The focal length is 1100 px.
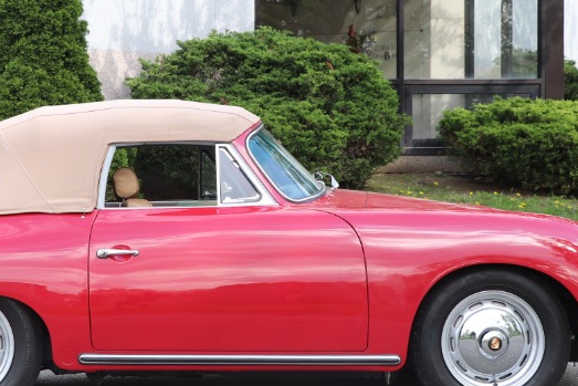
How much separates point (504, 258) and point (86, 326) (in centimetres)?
203

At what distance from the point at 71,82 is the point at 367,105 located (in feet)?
11.6

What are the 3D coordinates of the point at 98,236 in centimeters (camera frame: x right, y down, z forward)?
(-92, 21, 534)

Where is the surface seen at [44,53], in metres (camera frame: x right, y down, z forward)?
(-2.47, -1.41, 11.02)

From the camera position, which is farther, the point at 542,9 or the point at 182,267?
the point at 542,9

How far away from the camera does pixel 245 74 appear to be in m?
12.5

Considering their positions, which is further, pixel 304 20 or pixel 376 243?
pixel 304 20

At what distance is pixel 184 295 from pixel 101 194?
2.30ft

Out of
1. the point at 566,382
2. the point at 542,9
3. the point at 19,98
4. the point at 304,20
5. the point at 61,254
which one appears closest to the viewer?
the point at 61,254

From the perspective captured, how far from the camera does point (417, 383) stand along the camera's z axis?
249 inches

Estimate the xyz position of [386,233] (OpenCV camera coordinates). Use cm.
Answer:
(47, 20, 545)

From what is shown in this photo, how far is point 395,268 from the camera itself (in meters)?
5.37

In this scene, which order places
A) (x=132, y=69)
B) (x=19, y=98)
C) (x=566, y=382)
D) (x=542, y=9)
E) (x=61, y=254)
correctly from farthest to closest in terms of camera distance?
(x=542, y=9), (x=132, y=69), (x=19, y=98), (x=566, y=382), (x=61, y=254)

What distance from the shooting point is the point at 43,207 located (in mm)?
5441

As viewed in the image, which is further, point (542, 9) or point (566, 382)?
point (542, 9)

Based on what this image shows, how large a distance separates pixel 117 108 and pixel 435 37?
11.8 m

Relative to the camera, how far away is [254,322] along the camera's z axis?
209 inches

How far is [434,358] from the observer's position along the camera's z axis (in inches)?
214

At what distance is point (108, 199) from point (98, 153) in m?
0.24

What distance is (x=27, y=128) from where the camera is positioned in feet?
18.5

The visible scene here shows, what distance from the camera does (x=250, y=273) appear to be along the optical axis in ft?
17.4

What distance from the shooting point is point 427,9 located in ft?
56.3

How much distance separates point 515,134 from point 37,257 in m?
9.97
